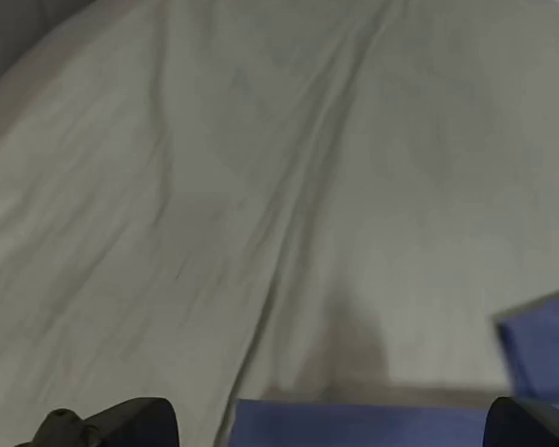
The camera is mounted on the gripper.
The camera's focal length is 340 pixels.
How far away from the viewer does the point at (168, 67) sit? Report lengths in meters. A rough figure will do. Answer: 0.32 m.
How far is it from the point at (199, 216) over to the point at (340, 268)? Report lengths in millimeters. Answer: 92 mm.
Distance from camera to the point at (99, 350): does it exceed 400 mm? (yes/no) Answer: No.
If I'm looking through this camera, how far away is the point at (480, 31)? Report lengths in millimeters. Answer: 339 mm.
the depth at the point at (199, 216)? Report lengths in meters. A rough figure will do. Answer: 0.21 m.
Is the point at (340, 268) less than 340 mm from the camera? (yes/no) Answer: Yes.
